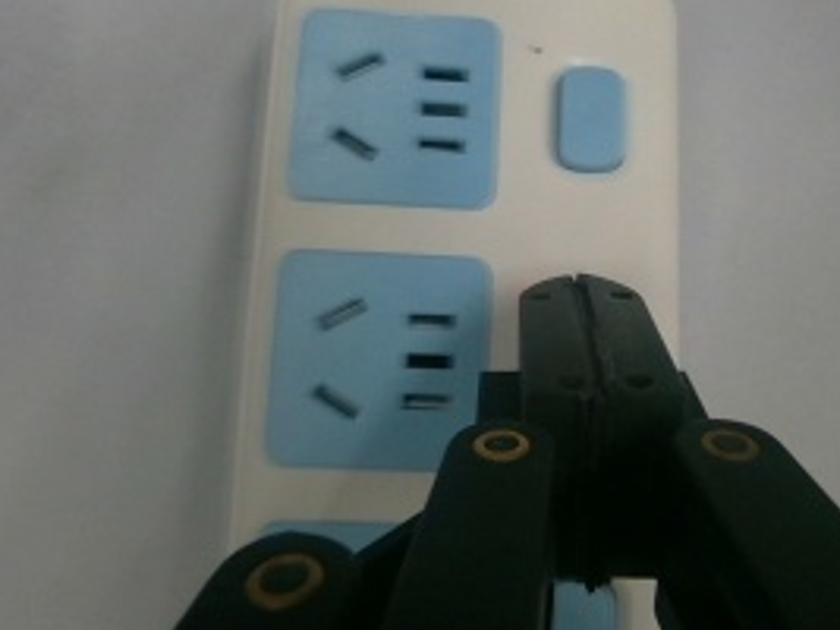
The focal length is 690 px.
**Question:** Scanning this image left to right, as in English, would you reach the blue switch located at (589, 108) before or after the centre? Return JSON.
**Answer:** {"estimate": "after"}

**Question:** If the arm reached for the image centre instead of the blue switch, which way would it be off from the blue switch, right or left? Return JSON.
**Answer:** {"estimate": "left"}

